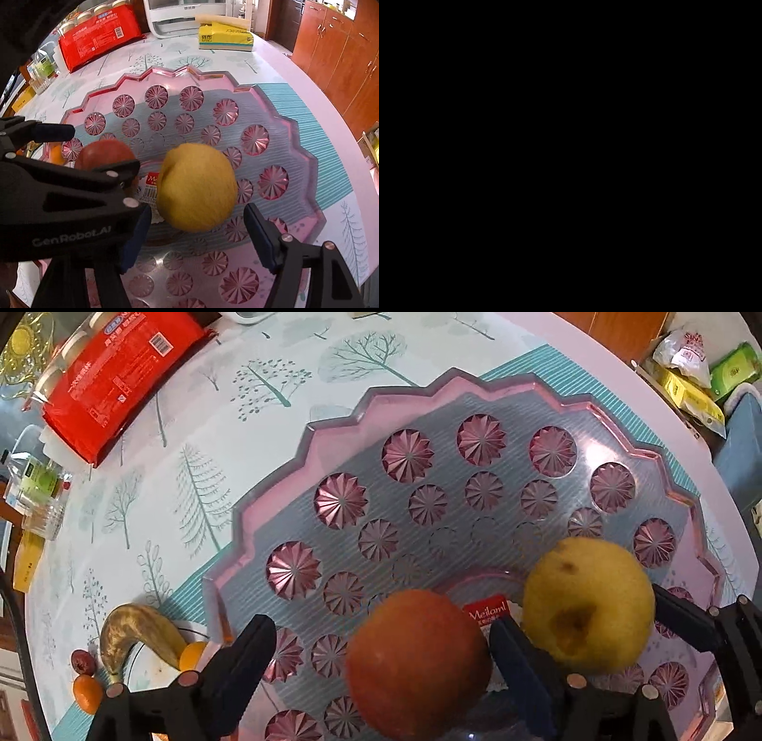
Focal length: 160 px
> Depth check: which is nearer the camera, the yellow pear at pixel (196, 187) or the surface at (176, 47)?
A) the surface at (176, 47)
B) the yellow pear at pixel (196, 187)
B)
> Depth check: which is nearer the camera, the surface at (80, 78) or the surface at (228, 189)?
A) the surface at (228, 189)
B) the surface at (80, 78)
A)
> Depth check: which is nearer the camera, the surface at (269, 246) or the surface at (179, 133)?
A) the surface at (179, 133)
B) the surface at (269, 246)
B)
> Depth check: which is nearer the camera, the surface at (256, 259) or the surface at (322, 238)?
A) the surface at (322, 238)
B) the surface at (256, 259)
B)
